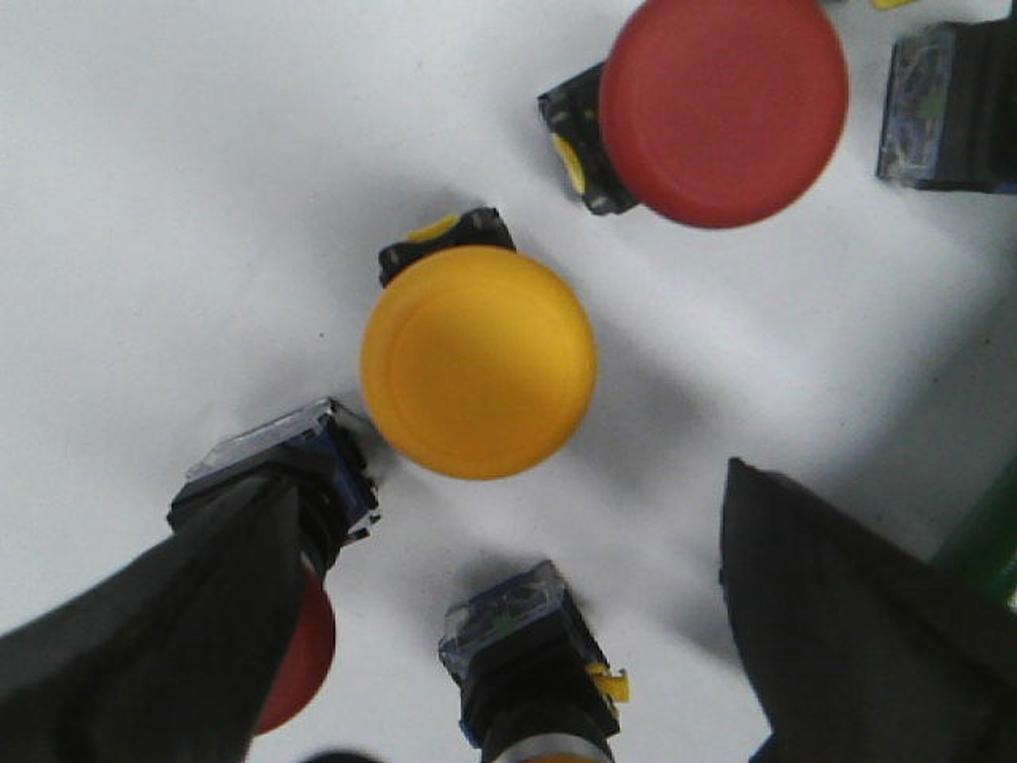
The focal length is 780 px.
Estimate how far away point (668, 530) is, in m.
0.218
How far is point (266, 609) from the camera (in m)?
0.102
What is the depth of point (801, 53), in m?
0.118
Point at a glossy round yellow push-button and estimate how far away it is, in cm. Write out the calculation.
Location: (479, 356)
Edge pixels: (361, 362), (595, 362)
Size in the image = 595 - 361 = 234 px
Physical size ≈ 3.8 cm
Distance = focal length * physical size / size in the image = 780 * 3.8 / 234 = 12.7 cm
